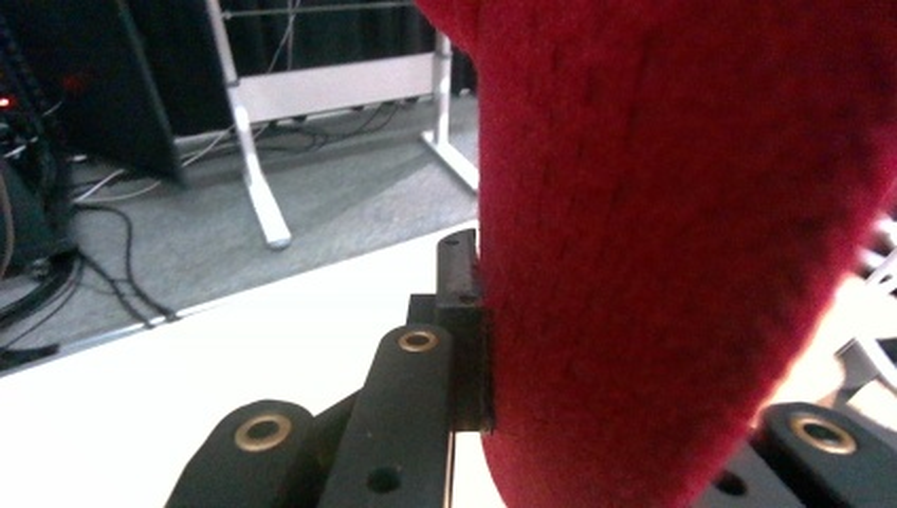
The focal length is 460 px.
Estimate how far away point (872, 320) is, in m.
0.452
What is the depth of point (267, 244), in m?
1.432
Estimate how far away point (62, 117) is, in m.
1.515
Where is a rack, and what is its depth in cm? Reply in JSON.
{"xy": [288, 94], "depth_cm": 152.5}
